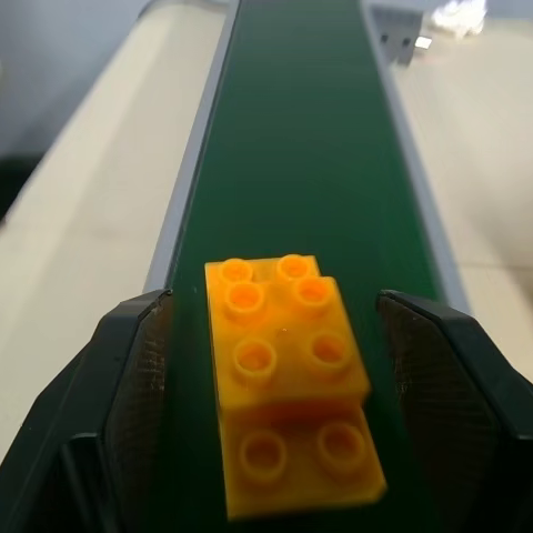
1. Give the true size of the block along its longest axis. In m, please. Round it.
around 0.06 m
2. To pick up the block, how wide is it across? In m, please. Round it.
around 0.03 m
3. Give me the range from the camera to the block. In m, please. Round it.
around 0.09 m
